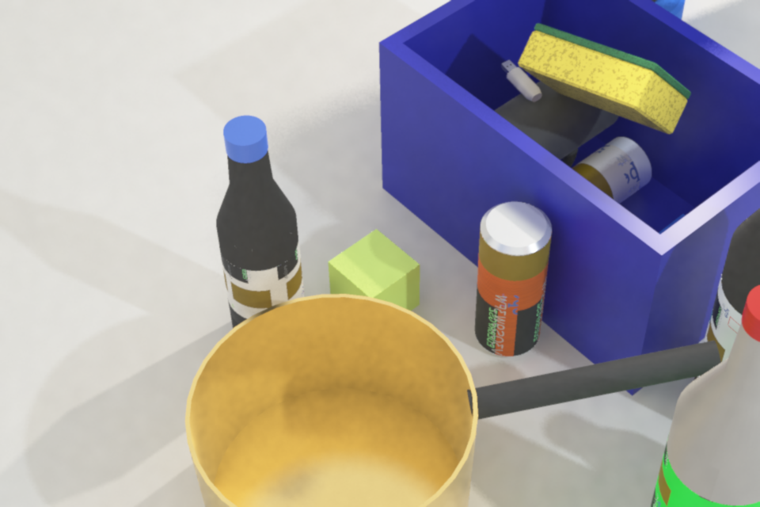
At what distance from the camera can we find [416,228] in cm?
120.6

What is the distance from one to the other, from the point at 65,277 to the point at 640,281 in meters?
0.489

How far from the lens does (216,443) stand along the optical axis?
1.032 meters

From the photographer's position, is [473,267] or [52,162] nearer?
[473,267]

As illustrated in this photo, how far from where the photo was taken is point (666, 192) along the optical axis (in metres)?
1.224

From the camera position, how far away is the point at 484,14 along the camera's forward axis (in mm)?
1162

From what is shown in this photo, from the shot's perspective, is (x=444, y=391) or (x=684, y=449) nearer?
(x=684, y=449)

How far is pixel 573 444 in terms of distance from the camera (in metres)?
1.059

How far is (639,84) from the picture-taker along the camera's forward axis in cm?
104.0

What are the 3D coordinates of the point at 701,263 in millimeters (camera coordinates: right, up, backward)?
(237, -7, -1020)

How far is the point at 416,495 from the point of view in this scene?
3.374ft

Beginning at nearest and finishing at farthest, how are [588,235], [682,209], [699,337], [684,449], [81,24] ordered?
[684,449] < [588,235] < [699,337] < [682,209] < [81,24]

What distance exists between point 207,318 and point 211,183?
0.154 m

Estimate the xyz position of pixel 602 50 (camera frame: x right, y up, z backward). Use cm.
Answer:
(17.1, 15.6, -106.4)

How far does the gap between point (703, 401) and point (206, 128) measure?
0.619 m

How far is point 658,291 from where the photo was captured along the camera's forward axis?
99.4 cm

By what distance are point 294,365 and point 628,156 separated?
34.9cm
